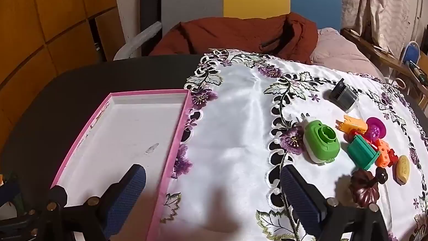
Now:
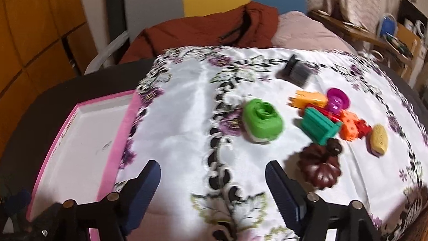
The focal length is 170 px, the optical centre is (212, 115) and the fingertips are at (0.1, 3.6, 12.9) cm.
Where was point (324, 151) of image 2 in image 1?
[372, 178]
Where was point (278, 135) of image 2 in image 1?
[334, 158]
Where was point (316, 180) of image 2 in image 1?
[364, 202]
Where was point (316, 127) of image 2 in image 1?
[362, 154]
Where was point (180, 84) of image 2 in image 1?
[233, 90]
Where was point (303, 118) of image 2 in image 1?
[350, 144]
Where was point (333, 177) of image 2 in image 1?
[374, 200]
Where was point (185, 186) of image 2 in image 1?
[249, 202]
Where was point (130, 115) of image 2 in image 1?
[183, 117]
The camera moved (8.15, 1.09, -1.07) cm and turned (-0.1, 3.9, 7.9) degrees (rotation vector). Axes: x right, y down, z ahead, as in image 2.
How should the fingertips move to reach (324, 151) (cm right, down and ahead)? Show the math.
In image 1: (372, 178)
Lens distortion: too large to triangulate
Depth by eye ≈ 17.2 cm
Right of the camera ≈ 13.8 cm
Down from the camera ≈ 4.4 cm
From the fingertips = (right, down, depth) - fingertips = (13.8, 4.4, 17.2) - (0.1, 3.6, 12.9) = (13.7, 0.8, 4.3) cm
Between the fingers? no
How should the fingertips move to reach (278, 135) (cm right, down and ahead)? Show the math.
In image 1: (334, 158)
Lens distortion: too large to triangulate
Depth by eye ≈ 22.0 cm
Right of the camera ≈ 9.1 cm
Down from the camera ≈ 2.7 cm
From the fingertips = (right, down, depth) - fingertips = (9.1, 2.7, 22.0) - (0.1, 3.6, 12.9) = (9.0, -0.9, 9.1) cm
Between the fingers? no
